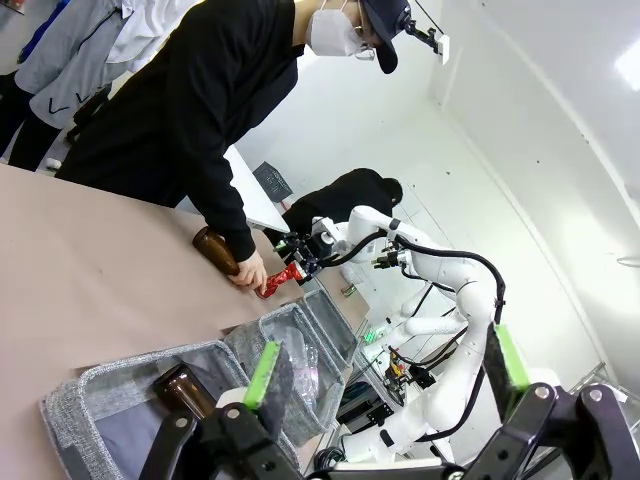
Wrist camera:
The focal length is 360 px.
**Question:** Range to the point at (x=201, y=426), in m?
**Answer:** 0.09 meters.

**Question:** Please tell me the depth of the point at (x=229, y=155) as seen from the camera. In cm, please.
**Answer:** About 167 centimeters.

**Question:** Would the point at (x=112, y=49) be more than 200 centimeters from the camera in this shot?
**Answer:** no

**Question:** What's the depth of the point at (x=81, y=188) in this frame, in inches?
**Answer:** About 20 inches.

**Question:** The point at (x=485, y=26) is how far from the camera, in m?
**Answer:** Around 1.83 meters.

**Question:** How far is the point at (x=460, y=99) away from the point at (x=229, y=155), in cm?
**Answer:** About 223 centimeters apart.

